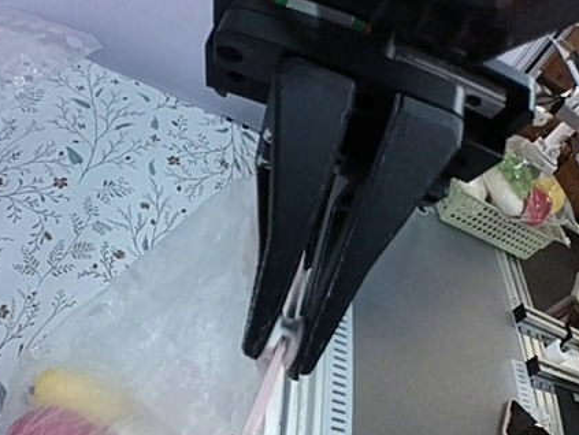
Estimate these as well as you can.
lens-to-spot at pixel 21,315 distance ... 373 mm
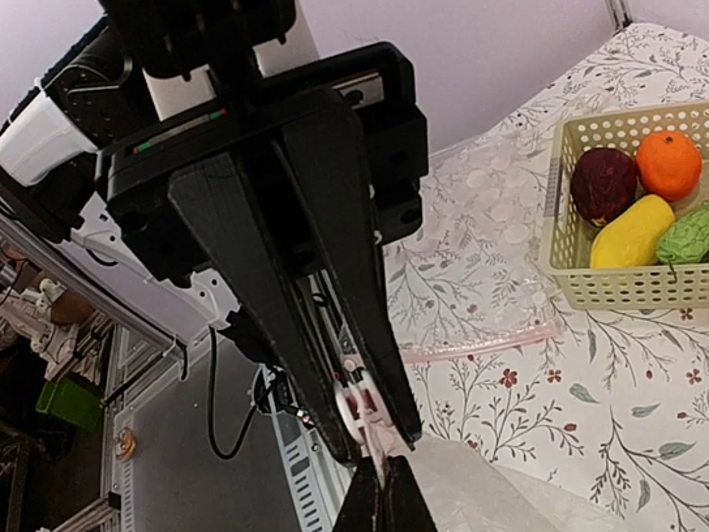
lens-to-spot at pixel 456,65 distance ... 628 mm
